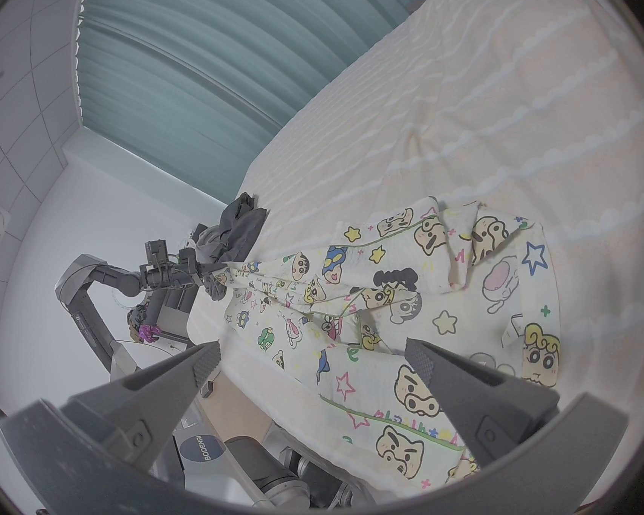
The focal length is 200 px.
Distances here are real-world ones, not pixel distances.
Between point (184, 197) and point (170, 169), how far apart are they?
1.433ft

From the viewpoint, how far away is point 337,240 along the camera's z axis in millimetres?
268

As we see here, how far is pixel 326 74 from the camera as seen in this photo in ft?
3.475

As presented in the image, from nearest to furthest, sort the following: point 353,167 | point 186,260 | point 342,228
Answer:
point 342,228, point 353,167, point 186,260

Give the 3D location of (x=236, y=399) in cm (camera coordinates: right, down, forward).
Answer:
(-60.3, 104.6, 118.1)

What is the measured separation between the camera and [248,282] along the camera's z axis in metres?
0.439

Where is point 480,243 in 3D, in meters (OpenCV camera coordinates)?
(0.142, -0.010, 0.148)

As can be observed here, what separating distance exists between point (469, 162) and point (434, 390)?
0.783ft

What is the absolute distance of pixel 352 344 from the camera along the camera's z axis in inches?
8.18

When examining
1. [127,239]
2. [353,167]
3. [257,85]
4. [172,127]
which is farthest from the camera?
[127,239]

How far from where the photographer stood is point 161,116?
4.277ft

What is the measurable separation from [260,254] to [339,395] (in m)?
0.433

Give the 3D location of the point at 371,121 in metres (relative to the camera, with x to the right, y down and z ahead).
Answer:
(0.118, -0.305, 0.383)

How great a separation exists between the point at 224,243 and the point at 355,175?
0.574 metres

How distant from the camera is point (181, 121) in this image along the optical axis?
139.3cm

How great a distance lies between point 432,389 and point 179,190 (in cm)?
310.1

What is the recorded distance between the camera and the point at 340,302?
24.9 centimetres

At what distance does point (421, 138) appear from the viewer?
0.820 ft

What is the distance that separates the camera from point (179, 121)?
4.542ft

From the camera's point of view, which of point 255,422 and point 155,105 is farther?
point 155,105

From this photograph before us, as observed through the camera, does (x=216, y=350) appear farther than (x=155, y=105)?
No

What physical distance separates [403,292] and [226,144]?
2176 mm

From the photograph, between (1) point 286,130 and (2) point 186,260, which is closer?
(2) point 186,260
